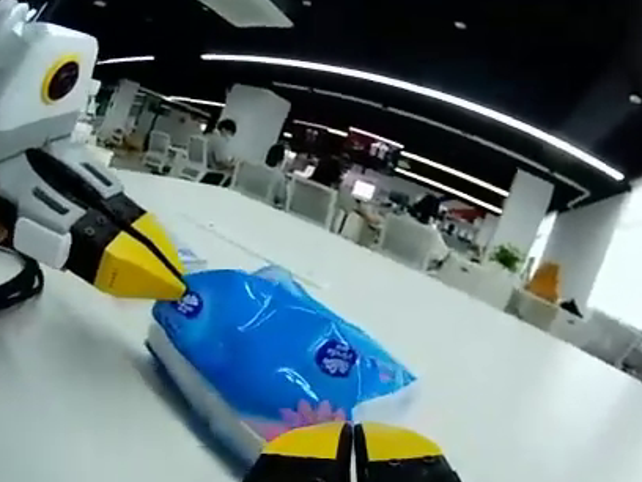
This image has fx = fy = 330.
[request] What is the depth value of the surface at [148, 347]?
[reply] 18 cm.
[request] Depth estimate for the surface at [258, 49], please.
[reply] 435 cm.
[request] Quick check: how far is the surface at [590, 156] from the surface at [250, 285]?
[reply] 490 cm.
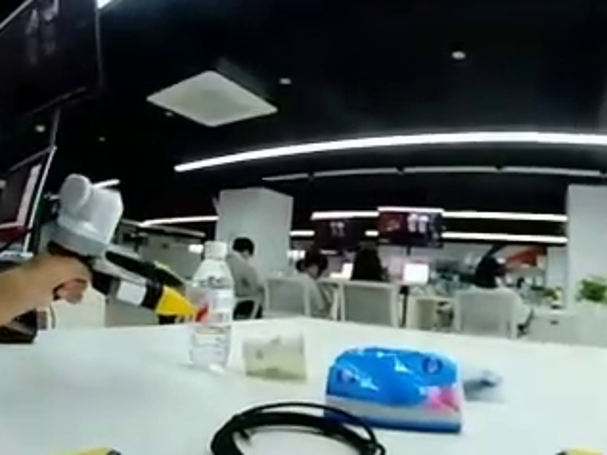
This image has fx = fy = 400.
[request] What is the depth value of the surface at [542, 23]?
[reply] 232 cm.
[request] Depth estimate for the bottle at [213, 310], please.
[reply] 55 cm.
[request] Quick check: how far is the tissue pack at [397, 389] from the bottle at [213, 310]?
[reply] 29 cm.
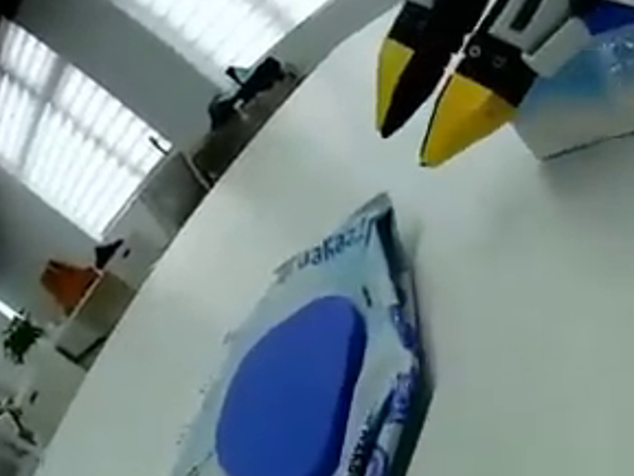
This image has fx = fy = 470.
[request] What is the depth value of the surface at [367, 404]?
[reply] 18 cm.
[request] Depth estimate for the wipes pack at [299, 422], please.
[reply] 19 cm.
[request] Quick check: how far is the surface at [367, 404] from the wipes pack at [299, 422]?
[reply] 3 cm.
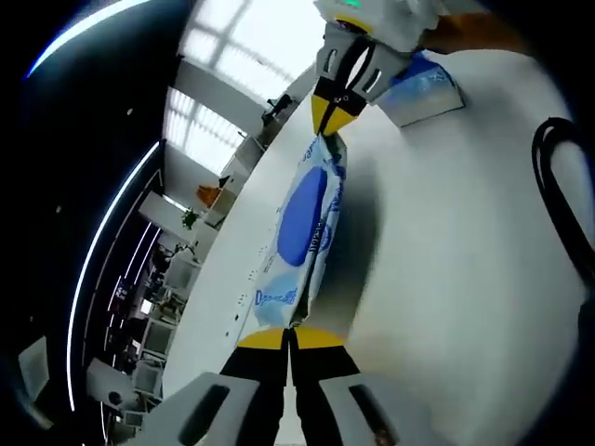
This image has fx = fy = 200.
[request] What is the depth value of the surface at [319, 199]?
[reply] 17 cm.
[request] Depth estimate for the white table at [446, 260], please.
[reply] 9 cm.
[request] Quick check: how far is the white table at [446, 260] from the surface at [308, 82]?
[reply] 256 cm.
